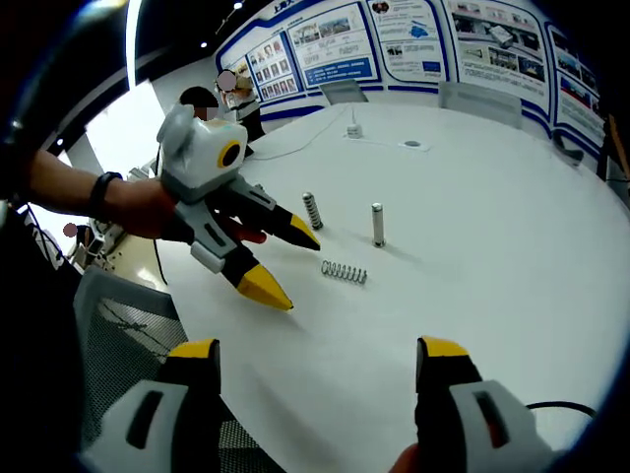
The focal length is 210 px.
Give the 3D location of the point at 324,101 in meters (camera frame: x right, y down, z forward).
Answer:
(0.071, -1.921, 2.336)

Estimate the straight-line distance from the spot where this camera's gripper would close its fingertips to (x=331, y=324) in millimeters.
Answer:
73

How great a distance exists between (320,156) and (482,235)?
1.333 feet

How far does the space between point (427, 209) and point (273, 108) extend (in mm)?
3680

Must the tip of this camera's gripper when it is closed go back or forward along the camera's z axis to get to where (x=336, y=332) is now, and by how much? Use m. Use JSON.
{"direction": "forward", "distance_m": 0.063}

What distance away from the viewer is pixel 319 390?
0.15m

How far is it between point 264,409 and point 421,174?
0.42 metres

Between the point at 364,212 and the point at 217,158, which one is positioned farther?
the point at 364,212

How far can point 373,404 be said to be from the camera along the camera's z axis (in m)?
0.13

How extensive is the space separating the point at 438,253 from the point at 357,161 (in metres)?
0.29

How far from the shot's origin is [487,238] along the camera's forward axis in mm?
208

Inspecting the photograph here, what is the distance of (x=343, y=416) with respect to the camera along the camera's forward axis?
0.13m

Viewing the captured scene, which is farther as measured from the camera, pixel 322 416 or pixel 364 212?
pixel 364 212

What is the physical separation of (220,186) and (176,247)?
296 mm

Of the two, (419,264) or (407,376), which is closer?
(407,376)

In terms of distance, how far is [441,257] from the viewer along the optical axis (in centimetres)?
21.3

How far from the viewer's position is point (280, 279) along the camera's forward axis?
9.90 inches

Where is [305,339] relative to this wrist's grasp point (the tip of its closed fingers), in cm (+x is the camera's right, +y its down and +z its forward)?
(-1.7, 3.3, 6.4)

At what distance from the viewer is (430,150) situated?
0.40 meters

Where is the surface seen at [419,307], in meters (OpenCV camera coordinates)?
(0.100, 0.063, 0.181)

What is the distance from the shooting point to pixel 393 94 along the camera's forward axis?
1.70m

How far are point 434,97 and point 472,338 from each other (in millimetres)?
2232

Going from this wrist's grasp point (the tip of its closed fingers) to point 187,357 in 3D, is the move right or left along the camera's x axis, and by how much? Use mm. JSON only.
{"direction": "left", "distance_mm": 69}

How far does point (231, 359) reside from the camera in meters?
0.19

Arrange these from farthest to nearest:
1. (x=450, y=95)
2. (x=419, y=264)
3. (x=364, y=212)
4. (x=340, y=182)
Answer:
1. (x=450, y=95)
2. (x=340, y=182)
3. (x=364, y=212)
4. (x=419, y=264)

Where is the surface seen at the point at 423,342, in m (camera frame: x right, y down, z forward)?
(0.057, 0.054, 0.094)

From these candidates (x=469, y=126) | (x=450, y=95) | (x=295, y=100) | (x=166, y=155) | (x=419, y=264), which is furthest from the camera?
(x=295, y=100)
